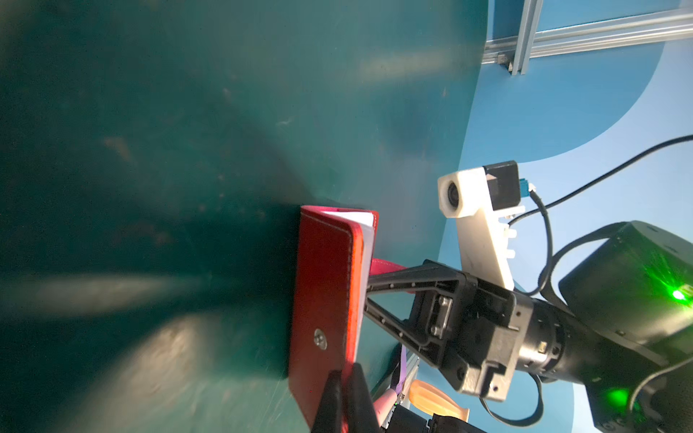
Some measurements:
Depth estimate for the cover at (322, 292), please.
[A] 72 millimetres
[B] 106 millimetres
[B] 106 millimetres
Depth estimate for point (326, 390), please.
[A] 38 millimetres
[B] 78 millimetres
[B] 78 millimetres
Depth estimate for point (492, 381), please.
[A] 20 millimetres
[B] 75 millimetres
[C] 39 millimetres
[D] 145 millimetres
[D] 145 millimetres
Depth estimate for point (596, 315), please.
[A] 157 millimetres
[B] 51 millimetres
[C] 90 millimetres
[A] 157 millimetres
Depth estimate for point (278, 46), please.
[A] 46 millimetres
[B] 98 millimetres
[B] 98 millimetres
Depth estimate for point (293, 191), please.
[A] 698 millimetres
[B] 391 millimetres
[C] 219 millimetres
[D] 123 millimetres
[D] 123 millimetres
